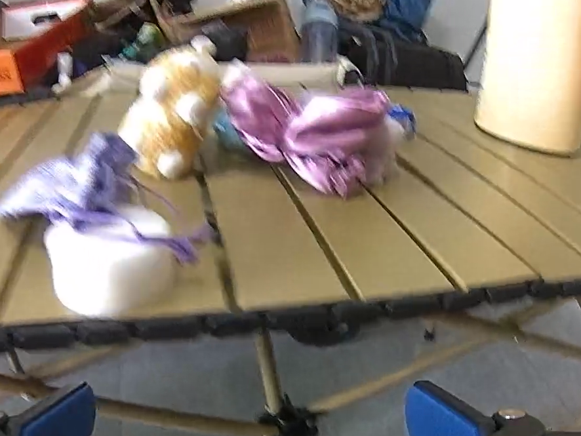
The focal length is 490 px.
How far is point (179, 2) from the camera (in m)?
0.971
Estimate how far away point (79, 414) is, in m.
0.118
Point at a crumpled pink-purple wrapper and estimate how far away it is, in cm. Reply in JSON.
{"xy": [315, 136], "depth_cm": 32.3}
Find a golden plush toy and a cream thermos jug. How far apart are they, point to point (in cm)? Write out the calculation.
Golden plush toy: at (171, 117), depth ≈ 33.2 cm
Cream thermos jug: at (545, 25), depth ≈ 41.2 cm
Gap across the image ≈ 40.3 cm
Depth gap = 41.2 - 33.2 = 8.0 cm
Straight-line distance = √(gap across the image² + depth gap²) = √(40.3² + 8.0²) = 41.1 cm
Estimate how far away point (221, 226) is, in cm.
30.2
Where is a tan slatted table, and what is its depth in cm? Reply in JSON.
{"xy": [453, 221], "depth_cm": 31.6}
